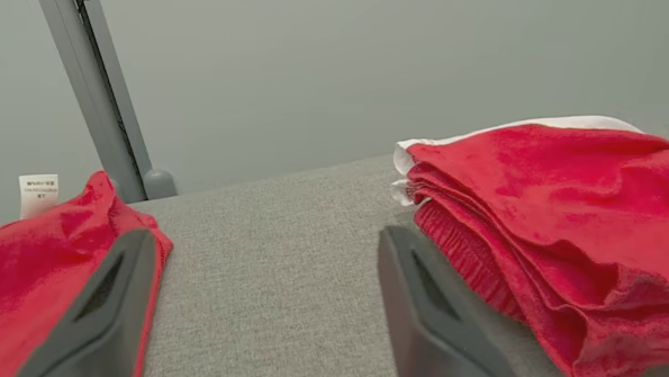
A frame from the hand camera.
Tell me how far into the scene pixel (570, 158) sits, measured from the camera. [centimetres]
The camera is 29.9 centimetres from pixel (570, 158).
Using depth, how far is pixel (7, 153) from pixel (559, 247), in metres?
About 0.667 metres apart.
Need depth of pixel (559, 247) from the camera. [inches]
About 8.0 inches from the camera.
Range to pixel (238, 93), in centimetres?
Looks like 66.8 centimetres.
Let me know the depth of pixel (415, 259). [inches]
Pixel (415, 259) sits about 3.9 inches away.
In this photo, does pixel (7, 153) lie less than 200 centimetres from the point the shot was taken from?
Yes
